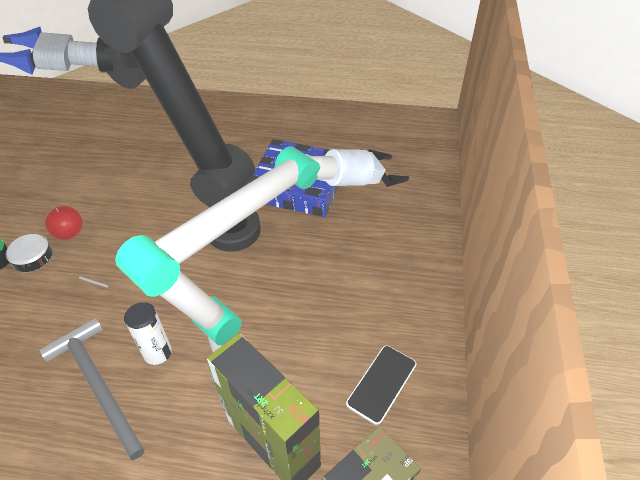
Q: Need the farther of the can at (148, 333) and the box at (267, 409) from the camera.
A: The can
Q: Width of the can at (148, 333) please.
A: About 0.052 metres
